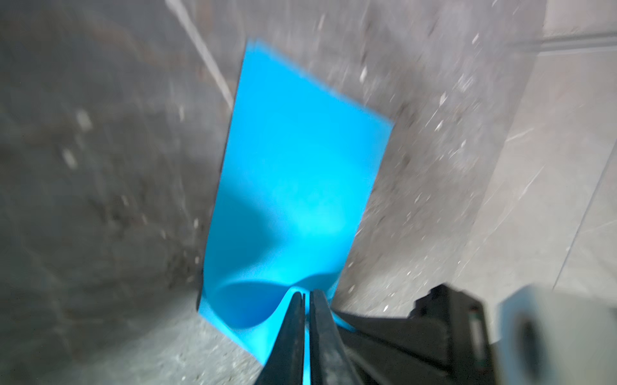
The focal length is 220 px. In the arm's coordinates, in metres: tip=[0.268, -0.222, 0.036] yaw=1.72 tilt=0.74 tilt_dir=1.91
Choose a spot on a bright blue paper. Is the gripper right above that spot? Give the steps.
Bright blue paper: at (307, 142)
Spot straight below the gripper: (273, 274)
Error right in the image ≈ 0.023 m
Error up in the image ≈ 0.062 m
Image right, in the arm's axes = (cos(yaw), sin(yaw)) = (cos(1.72), sin(1.72)) = (-0.149, 0.989)
Image up, in the arm's axes = (-sin(yaw), cos(yaw)) = (-0.989, -0.149)
Move = error right · image right + error up · image up = 0.023 · (-0.149, 0.989) + 0.062 · (-0.989, -0.149) = (-0.065, 0.014) m
New position = tip + move = (0.268, -0.222) + (-0.065, 0.014) = (0.203, -0.208) m
Length of the move = √((-0.065)² + 0.014²) = 0.066 m
Lined up (within 0.02 m)? 0.066 ≥ 0.02, so no
